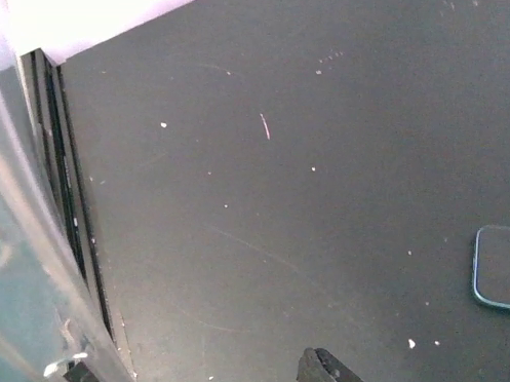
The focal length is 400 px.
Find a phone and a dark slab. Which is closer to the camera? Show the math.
Phone: at (501, 264), depth: about 31.9 cm
Dark slab: at (325, 233), depth: about 37.7 cm
Compare the depths: 31.9 < 37.7
Closer to the camera: phone
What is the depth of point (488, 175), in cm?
36.3
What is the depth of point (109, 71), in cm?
60.7
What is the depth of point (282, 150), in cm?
44.1
